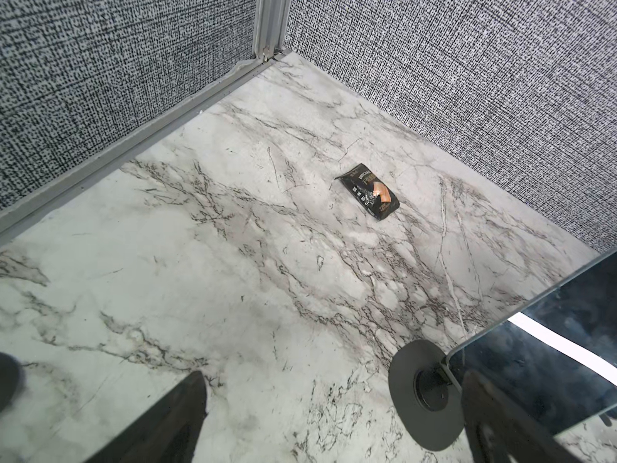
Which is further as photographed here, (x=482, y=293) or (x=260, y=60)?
(x=260, y=60)

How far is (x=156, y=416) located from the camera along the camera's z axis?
0.243 feet

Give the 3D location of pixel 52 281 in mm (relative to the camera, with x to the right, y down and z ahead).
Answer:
(-179, 33, 198)

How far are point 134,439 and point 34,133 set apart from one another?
302mm

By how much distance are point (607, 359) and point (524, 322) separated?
0.05 m

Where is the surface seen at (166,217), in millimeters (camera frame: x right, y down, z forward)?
(-126, -12, 245)

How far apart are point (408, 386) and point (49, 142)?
396 millimetres

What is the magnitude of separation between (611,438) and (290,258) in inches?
16.05

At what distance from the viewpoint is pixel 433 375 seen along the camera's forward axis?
0.23 meters

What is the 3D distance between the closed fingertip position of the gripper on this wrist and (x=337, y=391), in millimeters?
138

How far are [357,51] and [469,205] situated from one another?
0.32 m

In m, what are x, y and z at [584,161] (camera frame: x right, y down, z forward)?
(0.486, -0.117, 0.417)

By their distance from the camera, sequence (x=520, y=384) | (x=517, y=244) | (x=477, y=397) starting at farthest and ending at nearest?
(x=517, y=244), (x=520, y=384), (x=477, y=397)

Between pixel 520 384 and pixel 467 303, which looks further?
pixel 467 303

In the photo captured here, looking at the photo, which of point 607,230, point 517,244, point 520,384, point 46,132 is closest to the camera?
point 520,384

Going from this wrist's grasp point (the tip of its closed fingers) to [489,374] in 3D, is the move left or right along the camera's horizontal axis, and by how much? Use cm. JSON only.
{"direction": "right", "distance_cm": 11.7}

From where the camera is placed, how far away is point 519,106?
41.2 cm

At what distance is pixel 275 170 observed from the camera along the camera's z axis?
0.31 metres

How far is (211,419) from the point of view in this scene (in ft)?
0.59

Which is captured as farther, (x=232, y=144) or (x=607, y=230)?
(x=607, y=230)

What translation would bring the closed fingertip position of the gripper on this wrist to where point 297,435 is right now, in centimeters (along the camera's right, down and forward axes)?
(-1.6, 8.8, 9.4)

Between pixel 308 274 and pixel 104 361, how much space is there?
160 millimetres

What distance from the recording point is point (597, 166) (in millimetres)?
414

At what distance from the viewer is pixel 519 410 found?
0.07m

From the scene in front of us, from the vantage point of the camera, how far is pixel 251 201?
0.28 metres

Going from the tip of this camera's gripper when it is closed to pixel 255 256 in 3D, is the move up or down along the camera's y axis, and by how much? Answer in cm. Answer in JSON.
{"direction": "up", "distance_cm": 2.9}

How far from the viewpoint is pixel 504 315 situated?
1.002 feet
